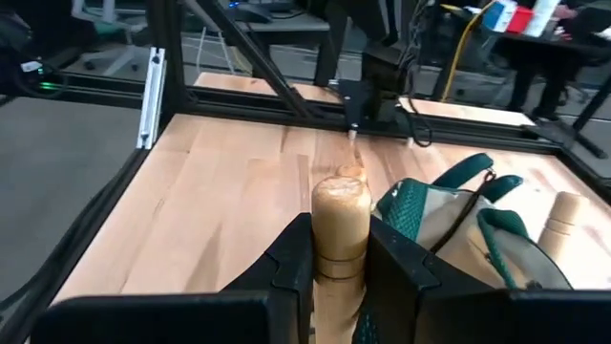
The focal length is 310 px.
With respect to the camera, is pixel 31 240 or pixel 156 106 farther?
pixel 156 106

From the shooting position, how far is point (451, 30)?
2.504 m

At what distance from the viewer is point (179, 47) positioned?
0.481 m

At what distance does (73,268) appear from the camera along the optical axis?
11.49 inches

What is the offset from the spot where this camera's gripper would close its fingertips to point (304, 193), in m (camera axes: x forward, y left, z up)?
(0.313, 0.021, -0.010)

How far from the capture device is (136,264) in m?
0.304

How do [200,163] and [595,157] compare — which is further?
[595,157]

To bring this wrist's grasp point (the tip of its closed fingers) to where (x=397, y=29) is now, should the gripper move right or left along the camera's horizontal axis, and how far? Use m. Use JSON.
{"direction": "right", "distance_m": 0.047}

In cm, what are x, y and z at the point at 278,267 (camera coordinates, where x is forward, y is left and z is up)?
(6.7, 0.7, -2.1)

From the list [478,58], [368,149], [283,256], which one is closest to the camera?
[283,256]

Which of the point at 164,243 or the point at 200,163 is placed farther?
the point at 200,163

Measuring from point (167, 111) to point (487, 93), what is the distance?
3405 millimetres

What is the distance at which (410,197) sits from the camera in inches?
8.36

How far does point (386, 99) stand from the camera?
1.789 ft

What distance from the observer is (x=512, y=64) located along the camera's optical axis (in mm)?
2665

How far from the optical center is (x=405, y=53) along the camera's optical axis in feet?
1.556

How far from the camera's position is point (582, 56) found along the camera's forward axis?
2.374 meters

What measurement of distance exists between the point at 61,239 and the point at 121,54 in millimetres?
2866

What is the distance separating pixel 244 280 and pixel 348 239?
3.2 cm

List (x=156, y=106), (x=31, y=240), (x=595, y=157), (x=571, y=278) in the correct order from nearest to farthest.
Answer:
(x=31, y=240), (x=571, y=278), (x=156, y=106), (x=595, y=157)

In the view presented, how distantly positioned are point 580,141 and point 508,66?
0.959 m

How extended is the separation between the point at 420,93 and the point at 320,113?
9.108ft

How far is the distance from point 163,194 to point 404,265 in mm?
377

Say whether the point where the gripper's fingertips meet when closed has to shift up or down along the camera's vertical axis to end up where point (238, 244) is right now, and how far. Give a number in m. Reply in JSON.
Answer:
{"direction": "down", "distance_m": 0.061}

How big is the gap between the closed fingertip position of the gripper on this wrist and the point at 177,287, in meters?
0.247

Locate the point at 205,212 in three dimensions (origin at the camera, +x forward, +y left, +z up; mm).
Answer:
(371, 128, -49)

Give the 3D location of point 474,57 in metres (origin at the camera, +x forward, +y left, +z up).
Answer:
(3.038, -1.612, 1.137)
